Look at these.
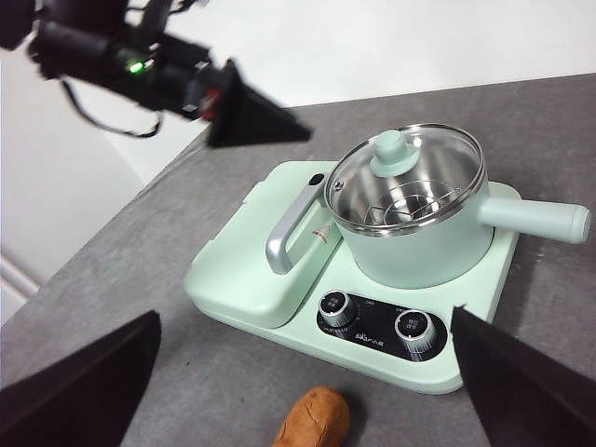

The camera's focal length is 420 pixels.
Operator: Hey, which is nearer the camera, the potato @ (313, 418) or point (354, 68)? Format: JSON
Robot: {"value": "potato @ (313, 418)"}
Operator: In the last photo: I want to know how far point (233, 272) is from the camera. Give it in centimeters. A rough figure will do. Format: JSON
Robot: {"value_cm": 50}
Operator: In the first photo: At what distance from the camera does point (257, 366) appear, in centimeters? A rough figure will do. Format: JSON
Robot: {"value_cm": 50}
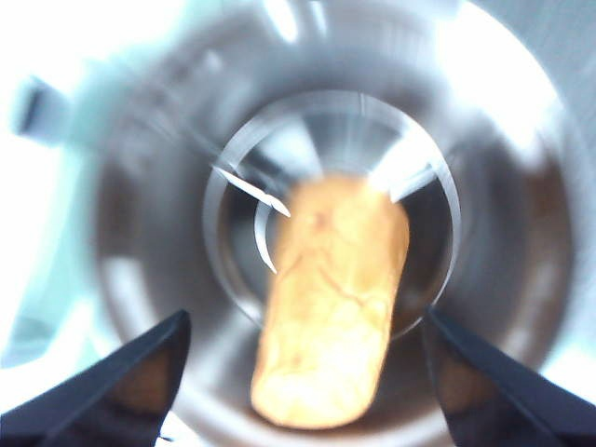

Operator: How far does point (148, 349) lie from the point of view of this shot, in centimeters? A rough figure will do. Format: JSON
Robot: {"value_cm": 10}
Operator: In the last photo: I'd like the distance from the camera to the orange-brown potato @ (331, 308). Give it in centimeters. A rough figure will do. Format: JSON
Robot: {"value_cm": 14}
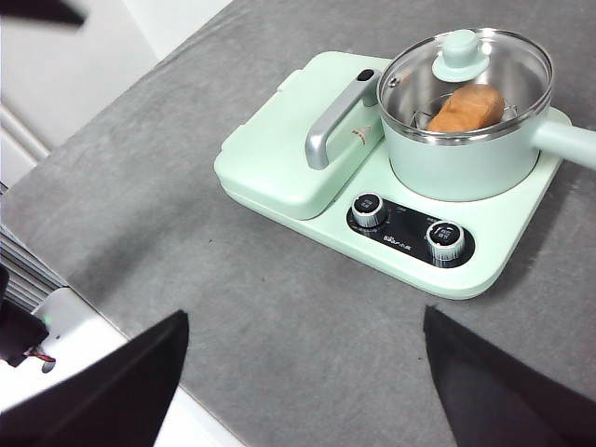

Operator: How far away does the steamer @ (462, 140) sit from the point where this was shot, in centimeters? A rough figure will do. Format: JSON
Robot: {"value_cm": 36}
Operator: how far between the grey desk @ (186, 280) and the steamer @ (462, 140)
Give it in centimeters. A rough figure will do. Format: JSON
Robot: {"value_cm": 37}
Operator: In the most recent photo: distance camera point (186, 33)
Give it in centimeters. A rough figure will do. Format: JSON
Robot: {"value_cm": 137}
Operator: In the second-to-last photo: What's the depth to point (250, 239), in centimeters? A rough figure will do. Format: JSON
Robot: {"value_cm": 20}
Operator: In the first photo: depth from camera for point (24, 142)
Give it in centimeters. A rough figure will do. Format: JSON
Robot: {"value_cm": 136}
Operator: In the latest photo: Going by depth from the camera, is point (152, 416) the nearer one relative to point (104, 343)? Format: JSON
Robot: {"value": true}
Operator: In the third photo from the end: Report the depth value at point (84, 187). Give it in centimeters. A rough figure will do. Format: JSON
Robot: {"value_cm": 152}
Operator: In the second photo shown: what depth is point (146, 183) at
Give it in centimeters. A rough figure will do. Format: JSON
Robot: {"value_cm": 17}
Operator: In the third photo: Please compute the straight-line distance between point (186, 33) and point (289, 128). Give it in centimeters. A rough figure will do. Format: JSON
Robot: {"value_cm": 104}
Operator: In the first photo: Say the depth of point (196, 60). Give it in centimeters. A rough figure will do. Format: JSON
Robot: {"value_cm": 34}
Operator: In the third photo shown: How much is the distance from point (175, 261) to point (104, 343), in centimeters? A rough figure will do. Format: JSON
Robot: {"value_cm": 13}
